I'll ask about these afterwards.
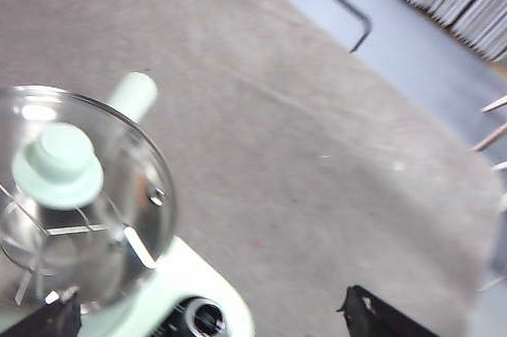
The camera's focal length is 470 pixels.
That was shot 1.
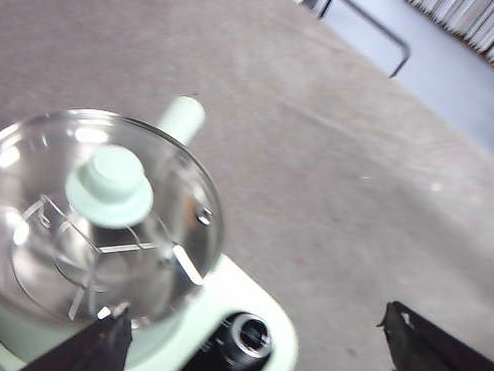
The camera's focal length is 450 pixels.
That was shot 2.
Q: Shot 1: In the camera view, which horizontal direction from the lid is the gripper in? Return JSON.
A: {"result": "right"}
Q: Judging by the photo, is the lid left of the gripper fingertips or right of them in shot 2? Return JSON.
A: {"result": "left"}
